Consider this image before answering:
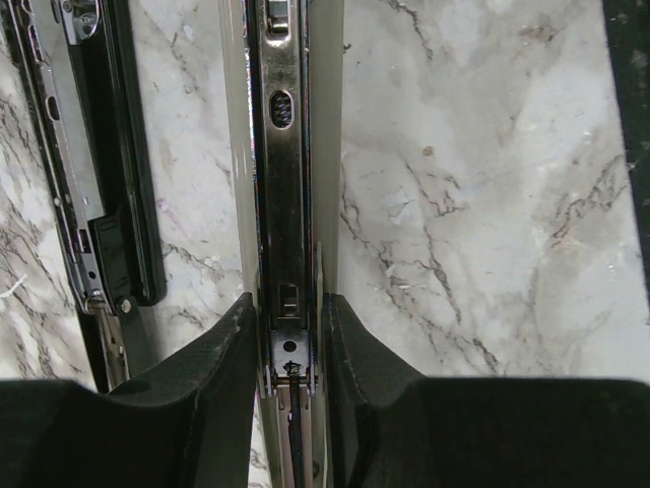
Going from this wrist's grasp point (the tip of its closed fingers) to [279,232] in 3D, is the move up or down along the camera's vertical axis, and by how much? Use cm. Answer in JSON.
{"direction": "up", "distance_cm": 2.4}

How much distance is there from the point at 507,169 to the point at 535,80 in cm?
3.4

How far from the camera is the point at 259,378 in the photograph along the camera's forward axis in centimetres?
14.0

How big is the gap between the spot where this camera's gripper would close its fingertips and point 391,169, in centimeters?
7.4

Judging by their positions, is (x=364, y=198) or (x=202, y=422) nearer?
(x=202, y=422)

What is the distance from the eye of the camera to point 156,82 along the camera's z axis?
191 millimetres

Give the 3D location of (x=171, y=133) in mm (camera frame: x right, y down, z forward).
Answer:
(-69, -50, 197)

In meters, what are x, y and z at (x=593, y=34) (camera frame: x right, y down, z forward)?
(0.097, -0.076, 0.160)

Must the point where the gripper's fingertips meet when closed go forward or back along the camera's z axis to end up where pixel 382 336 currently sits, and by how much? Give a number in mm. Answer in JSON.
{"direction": "forward", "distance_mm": 59}

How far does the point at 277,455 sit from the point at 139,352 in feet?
0.322

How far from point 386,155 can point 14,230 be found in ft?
0.641

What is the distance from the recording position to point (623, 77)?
0.544 ft

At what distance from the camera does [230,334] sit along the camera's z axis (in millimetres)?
103

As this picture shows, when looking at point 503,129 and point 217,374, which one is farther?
point 503,129

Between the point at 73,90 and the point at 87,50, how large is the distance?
0.79 inches

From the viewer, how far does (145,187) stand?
0.657 feet

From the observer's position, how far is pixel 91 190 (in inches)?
7.22

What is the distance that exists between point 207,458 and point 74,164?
0.508 ft

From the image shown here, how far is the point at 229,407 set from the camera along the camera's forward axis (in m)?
0.083

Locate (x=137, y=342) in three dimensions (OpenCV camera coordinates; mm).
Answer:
(-92, 48, 212)

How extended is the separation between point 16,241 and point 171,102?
0.389 feet

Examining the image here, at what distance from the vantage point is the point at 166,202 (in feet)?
0.679

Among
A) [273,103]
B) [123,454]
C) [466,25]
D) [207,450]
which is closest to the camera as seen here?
[123,454]

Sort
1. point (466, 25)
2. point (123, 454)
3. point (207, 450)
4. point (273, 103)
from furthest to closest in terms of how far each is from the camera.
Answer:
point (466, 25) > point (273, 103) > point (207, 450) > point (123, 454)

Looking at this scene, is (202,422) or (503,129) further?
(503,129)

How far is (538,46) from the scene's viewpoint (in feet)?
0.539

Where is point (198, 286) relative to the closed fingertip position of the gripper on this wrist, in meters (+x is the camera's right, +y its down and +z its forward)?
(-0.052, 0.000, 0.068)
